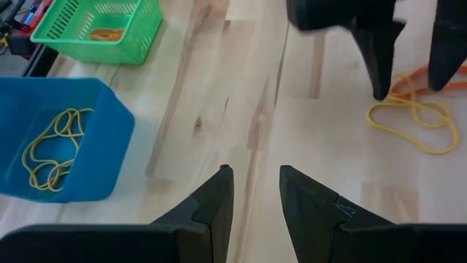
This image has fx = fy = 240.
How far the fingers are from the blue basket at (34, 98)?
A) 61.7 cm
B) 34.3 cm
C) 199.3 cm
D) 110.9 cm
B
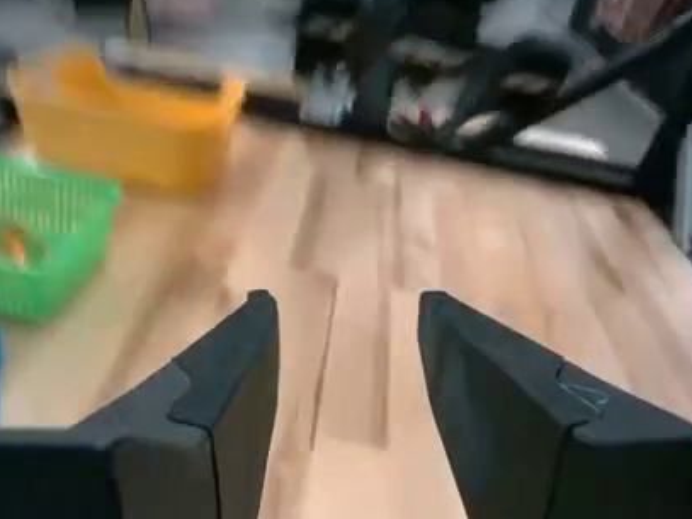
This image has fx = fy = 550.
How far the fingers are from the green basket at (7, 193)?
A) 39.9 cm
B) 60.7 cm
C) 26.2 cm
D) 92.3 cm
A
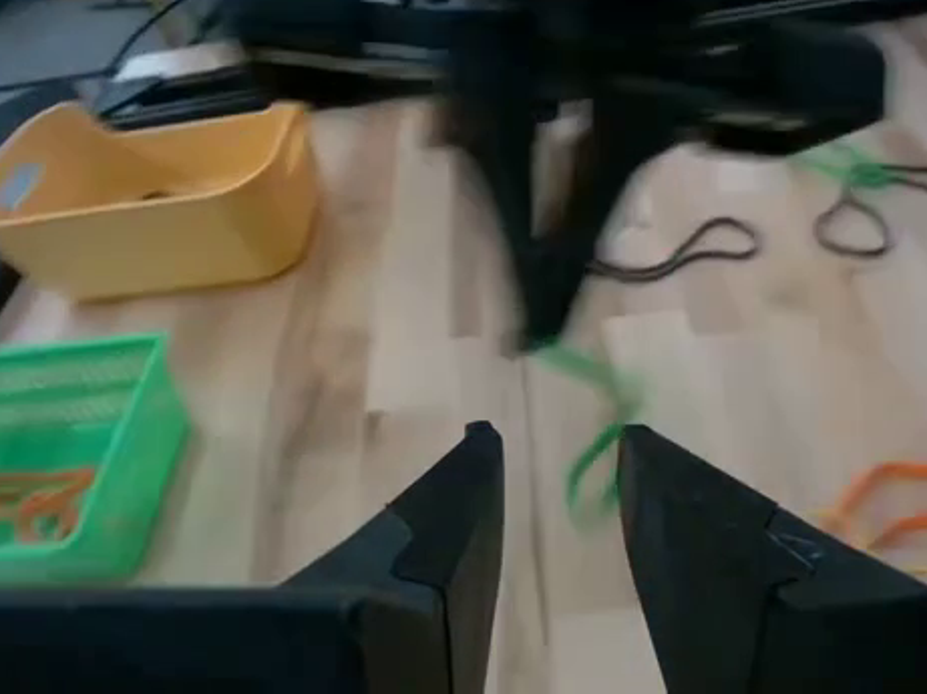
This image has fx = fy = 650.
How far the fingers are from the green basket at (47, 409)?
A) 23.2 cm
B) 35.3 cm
B
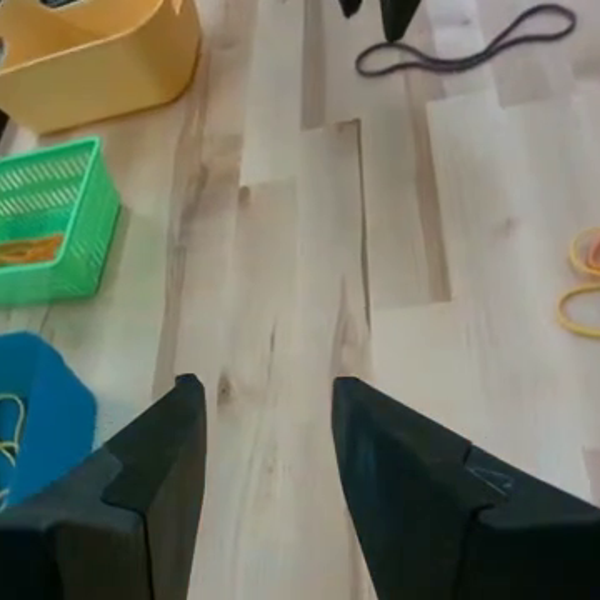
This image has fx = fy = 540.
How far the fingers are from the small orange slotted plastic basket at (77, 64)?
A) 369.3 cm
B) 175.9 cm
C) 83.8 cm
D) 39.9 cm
D
